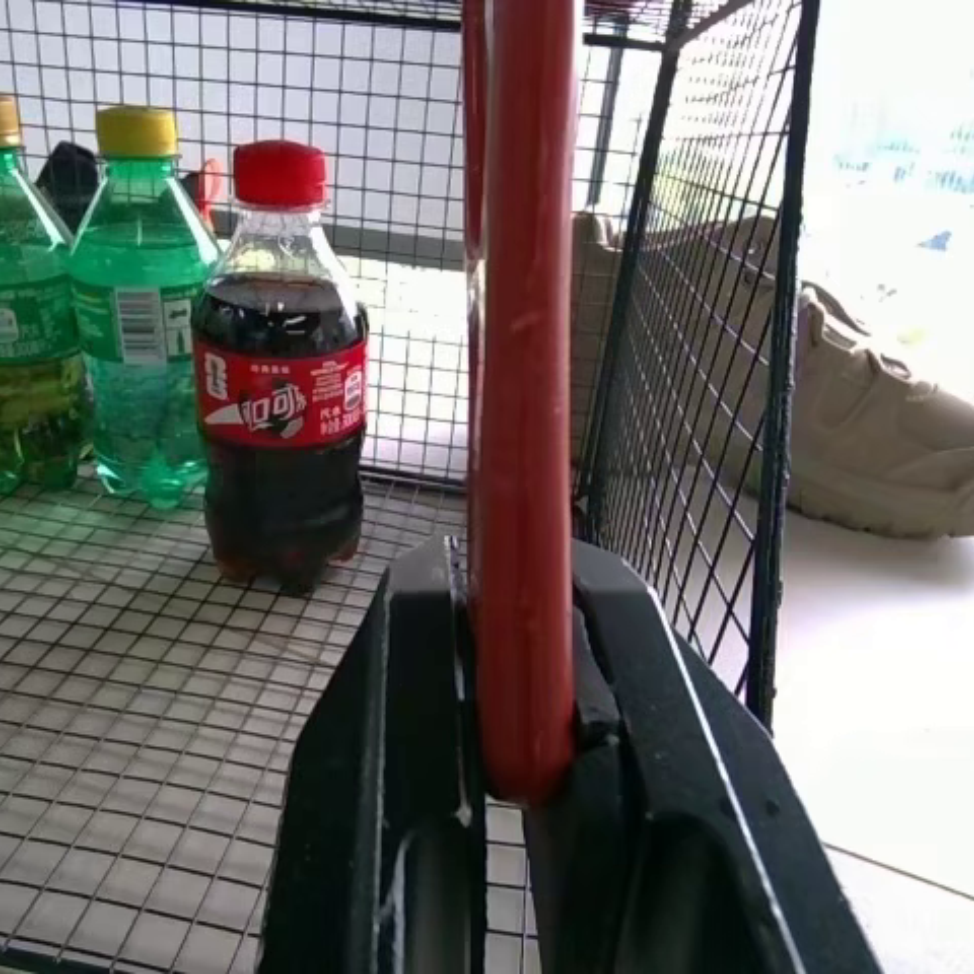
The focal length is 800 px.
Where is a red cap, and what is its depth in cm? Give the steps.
Pixel: (281, 173)
Opposite edges: (234, 174), (325, 174)
Apparent size = 325 - 234 = 91 px
Real size ≈ 2.9 cm
Depth = focal length × real size / apparent size = 800 × 2.9 / 91 = 25.5 cm
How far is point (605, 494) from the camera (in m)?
0.360
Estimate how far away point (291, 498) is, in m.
0.283
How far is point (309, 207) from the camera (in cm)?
26.0
